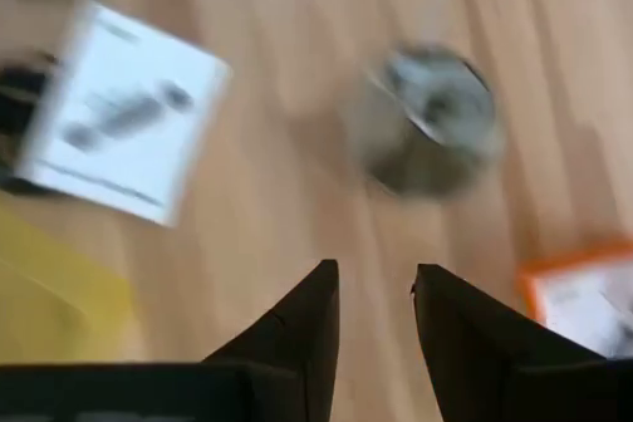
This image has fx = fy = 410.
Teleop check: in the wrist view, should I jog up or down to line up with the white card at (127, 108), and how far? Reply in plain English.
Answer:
In the wrist view, the vertical jog that puts the tool tip in line with the white card at (127, 108) is 22 mm up.
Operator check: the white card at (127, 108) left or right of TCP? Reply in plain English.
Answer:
Horizontally, the white card at (127, 108) is offset from the gripper to the left.
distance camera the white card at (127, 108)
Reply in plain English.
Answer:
Measured from the camera, the white card at (127, 108) is 261 mm away.
